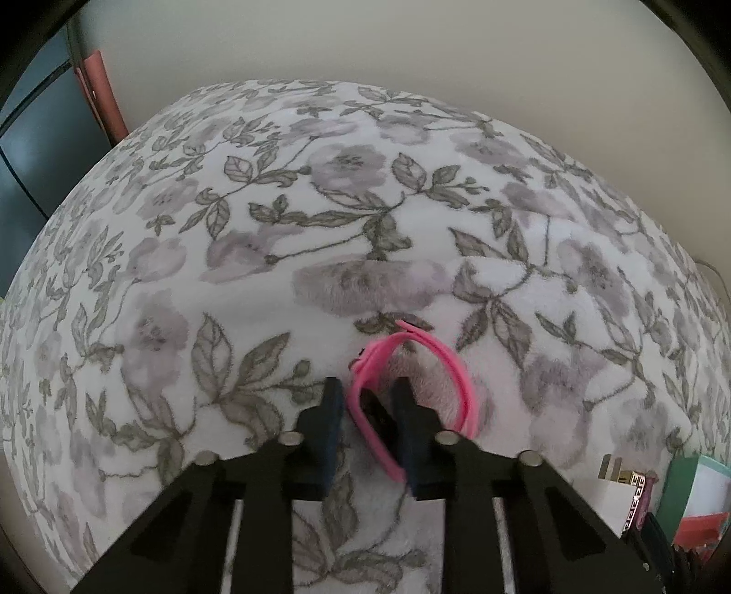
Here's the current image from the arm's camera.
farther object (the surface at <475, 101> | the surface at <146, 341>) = the surface at <475, 101>
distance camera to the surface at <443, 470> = 6.9 cm
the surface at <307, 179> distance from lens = 19.3 cm
